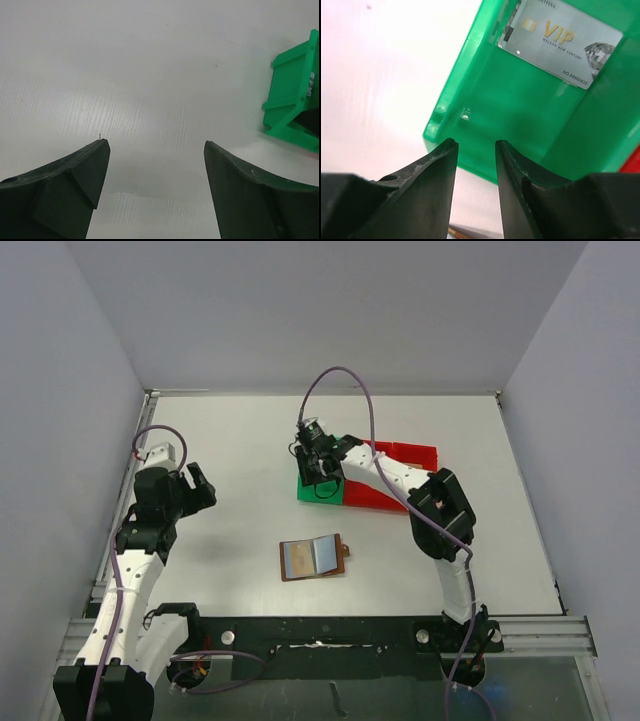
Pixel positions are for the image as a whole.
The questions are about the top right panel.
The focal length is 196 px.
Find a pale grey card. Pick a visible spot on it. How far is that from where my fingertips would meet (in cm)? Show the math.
Where the fingertips would meet: at (476, 142), depth ≈ 14.9 cm
Pale grey card: at (560, 47), depth ≈ 17.8 cm
Ahead = object depth − fingertip depth = 17.8 − 14.9 = 2.9 cm
Right of the fingertips ≈ 7.7 cm
Down from the fingertips ≈ -8.3 cm
Total distance = √(ahead² + right² + down²) = √(2.9² + 7.7² + (-8.3)²) = 11.7 cm
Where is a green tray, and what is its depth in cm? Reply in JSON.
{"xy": [520, 109], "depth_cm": 19.8}
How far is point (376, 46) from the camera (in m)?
0.197
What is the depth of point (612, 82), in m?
0.170
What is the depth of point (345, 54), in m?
0.202
